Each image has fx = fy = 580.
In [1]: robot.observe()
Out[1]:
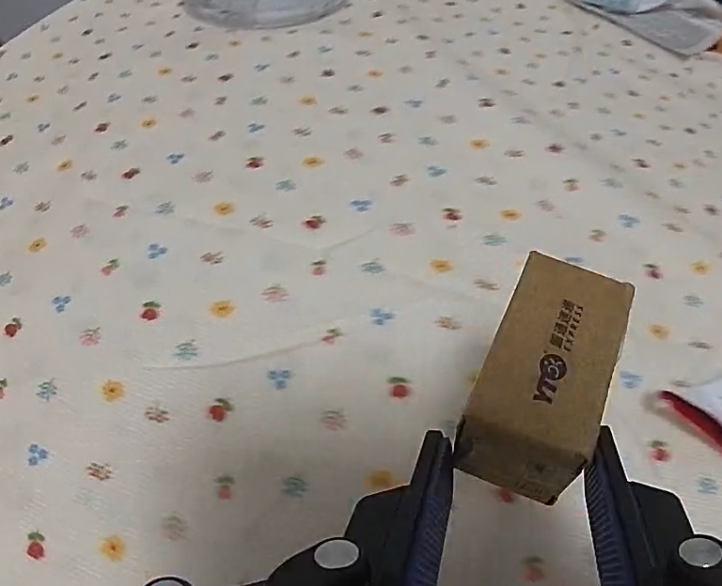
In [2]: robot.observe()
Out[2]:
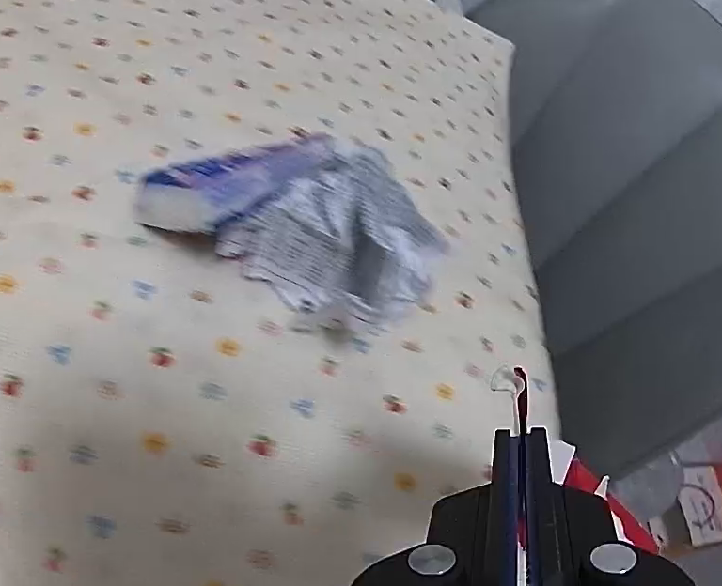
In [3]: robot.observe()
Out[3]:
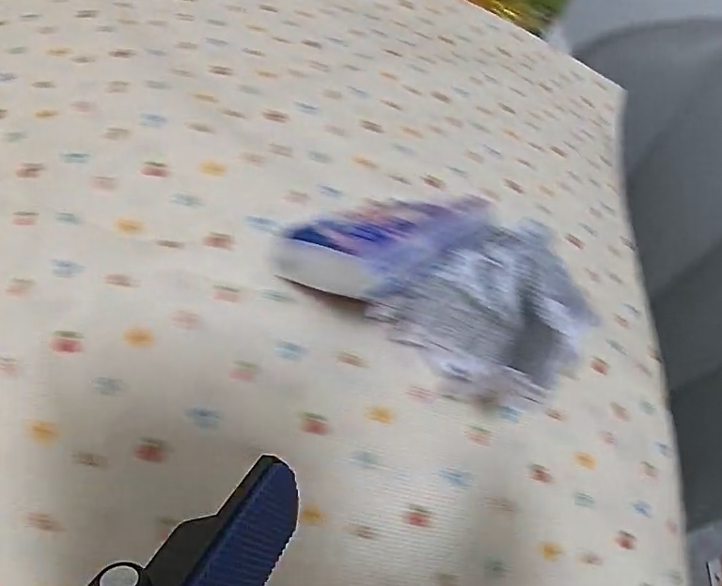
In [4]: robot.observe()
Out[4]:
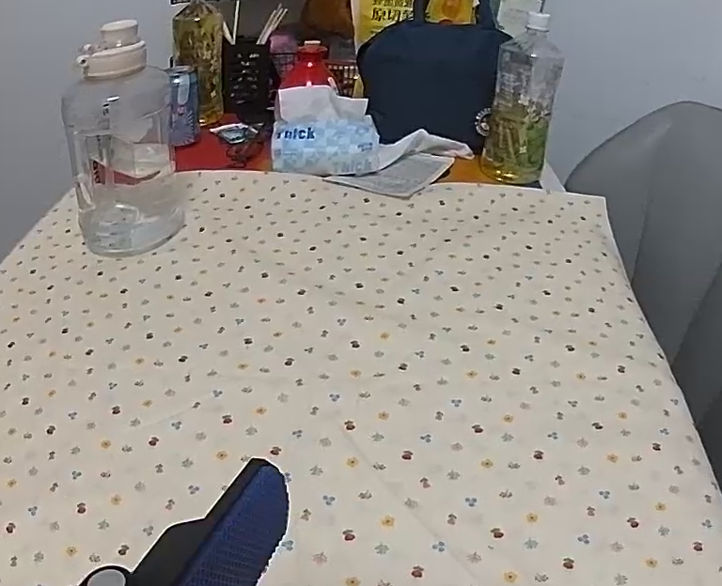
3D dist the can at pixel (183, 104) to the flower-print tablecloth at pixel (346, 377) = 55.3 centimetres
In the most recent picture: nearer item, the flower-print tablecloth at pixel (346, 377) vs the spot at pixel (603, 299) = The flower-print tablecloth at pixel (346, 377)
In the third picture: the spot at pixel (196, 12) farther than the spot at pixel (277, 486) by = 19.9 centimetres
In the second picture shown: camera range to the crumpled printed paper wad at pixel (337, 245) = 20.5 centimetres
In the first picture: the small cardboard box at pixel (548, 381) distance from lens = 10.7 centimetres
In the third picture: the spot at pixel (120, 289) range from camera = 19.2 centimetres
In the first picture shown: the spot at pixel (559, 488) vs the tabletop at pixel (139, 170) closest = The spot at pixel (559, 488)
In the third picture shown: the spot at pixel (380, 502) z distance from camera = 18.1 centimetres
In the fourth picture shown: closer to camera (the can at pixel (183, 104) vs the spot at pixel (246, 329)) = The spot at pixel (246, 329)
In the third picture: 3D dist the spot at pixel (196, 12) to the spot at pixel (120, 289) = 20.0 centimetres
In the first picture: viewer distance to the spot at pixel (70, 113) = 26.5 centimetres
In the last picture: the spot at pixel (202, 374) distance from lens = 43.1 centimetres
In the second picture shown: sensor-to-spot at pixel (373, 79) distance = 36.5 centimetres
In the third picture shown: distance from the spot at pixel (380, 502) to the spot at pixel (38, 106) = 22.1 centimetres
